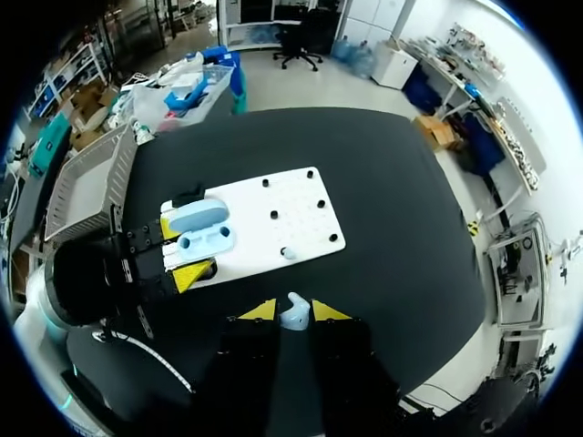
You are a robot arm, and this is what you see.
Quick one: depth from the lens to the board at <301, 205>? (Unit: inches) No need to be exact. 12 inches
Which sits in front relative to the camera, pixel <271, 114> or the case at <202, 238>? the case at <202, 238>
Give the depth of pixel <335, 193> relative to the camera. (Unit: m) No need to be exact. 0.34 metres
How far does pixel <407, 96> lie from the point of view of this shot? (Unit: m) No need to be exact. 1.89 metres
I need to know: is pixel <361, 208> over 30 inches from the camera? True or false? false
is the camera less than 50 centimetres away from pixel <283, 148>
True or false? true
